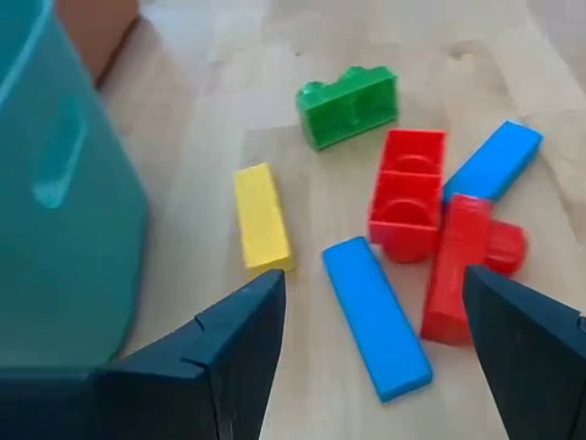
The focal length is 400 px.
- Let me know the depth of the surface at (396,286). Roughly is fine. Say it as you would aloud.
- Twenty centimetres
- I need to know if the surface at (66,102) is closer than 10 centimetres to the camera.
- No
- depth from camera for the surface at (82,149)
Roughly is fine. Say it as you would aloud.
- Nineteen centimetres
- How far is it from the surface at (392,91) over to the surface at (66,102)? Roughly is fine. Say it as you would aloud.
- Eighteen centimetres
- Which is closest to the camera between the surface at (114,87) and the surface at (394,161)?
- The surface at (394,161)
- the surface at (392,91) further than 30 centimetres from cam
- No
